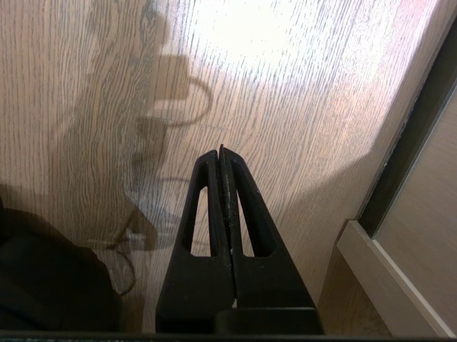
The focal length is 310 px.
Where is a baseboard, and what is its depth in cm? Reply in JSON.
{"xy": [388, 280], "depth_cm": 40.9}
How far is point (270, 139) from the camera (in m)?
0.477
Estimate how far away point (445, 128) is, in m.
0.380
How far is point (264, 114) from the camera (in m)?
0.460
